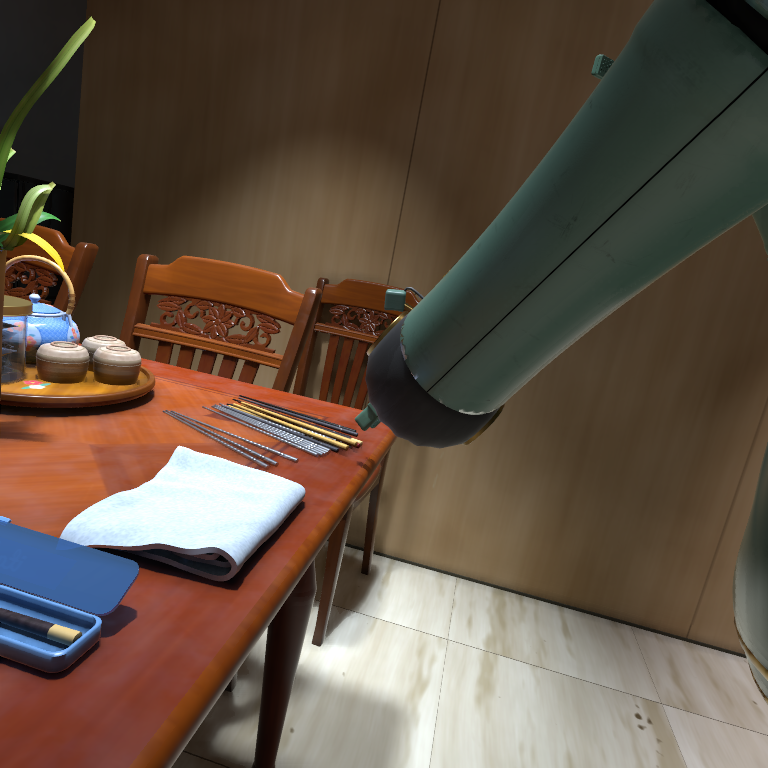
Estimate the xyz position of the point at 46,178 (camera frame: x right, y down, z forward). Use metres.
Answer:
(-1.583, -0.964, 2.566)

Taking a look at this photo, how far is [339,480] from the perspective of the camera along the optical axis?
2.130 feet

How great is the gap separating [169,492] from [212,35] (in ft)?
6.098

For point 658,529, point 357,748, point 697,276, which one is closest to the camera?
point 357,748

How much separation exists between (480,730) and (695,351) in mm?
1233

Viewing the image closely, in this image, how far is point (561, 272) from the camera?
0.239 meters

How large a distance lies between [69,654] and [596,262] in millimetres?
342

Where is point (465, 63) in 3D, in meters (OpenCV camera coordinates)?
(0.249, -0.981, 1.673)

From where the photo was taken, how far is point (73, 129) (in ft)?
8.194

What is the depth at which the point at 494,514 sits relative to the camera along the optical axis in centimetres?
188.9

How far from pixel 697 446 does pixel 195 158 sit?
1917 millimetres

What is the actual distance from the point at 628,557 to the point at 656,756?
0.616 meters

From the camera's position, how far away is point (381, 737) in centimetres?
122.5

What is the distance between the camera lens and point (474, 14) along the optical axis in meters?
1.646

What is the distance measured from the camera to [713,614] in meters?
1.795

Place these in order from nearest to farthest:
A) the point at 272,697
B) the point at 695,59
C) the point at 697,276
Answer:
the point at 695,59
the point at 272,697
the point at 697,276

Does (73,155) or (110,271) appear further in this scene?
(73,155)

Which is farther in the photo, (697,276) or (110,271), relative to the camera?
(110,271)

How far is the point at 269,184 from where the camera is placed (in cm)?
185.8

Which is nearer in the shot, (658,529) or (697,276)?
(697,276)

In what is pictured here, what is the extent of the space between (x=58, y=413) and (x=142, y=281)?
57.0 centimetres

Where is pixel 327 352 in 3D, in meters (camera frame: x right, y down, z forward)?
(-0.185, -0.103, 1.795)

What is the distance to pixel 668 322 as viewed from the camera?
1.678 meters
